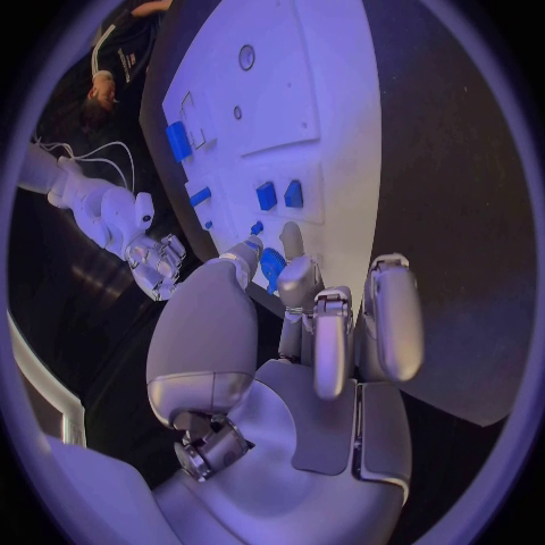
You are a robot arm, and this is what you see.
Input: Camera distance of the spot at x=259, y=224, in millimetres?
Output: approximately 221 mm
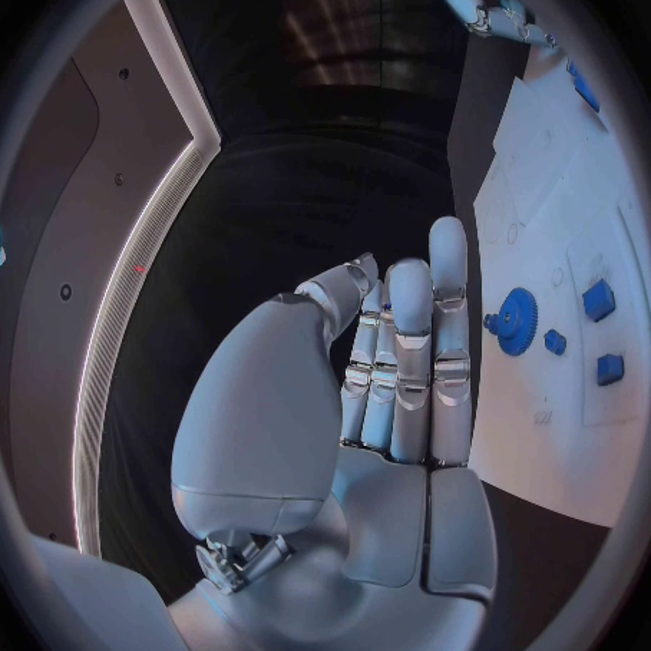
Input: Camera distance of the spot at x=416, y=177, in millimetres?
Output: approximately 827 mm
